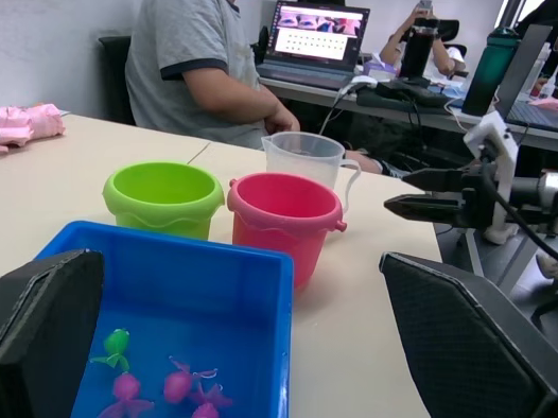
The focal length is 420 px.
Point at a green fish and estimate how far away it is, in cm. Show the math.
Pixel: (116, 343)
Edges: (109, 365), (120, 329)
Size in the image = √((120 - 109)² + (365 - 329)²) = 38 px
Actual size ≈ 2.8 cm
Depth = focal length · actual size / size in the image = 420 · 2.8 / 38 = 30.9 cm
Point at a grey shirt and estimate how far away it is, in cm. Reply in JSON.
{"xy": [188, 29], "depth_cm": 92.8}
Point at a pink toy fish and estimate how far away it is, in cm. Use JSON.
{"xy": [127, 387], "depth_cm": 27.8}
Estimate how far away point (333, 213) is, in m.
0.38
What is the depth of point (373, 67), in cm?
139.5
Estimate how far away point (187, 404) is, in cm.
27.9
